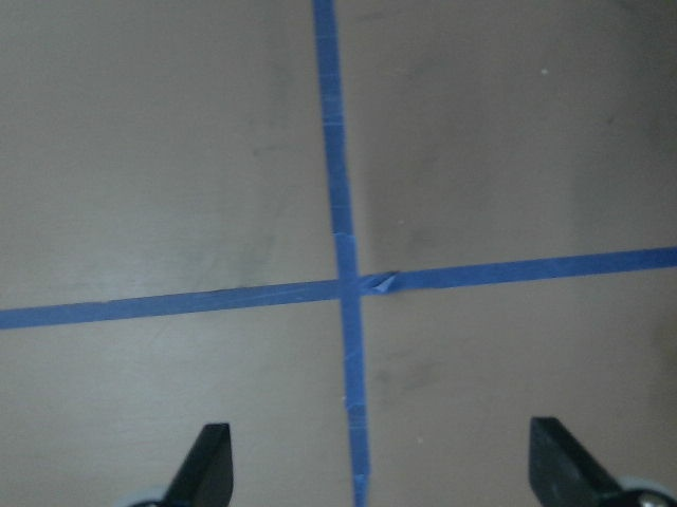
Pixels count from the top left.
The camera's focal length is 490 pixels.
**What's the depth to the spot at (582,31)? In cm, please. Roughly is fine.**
Around 21 centimetres

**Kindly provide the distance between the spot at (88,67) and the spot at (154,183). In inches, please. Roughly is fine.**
Around 2 inches

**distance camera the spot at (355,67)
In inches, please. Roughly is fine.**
Around 8 inches

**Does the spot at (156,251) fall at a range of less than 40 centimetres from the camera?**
Yes

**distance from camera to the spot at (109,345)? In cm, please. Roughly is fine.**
Around 24 centimetres

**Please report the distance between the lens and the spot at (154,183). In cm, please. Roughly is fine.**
Around 22 centimetres

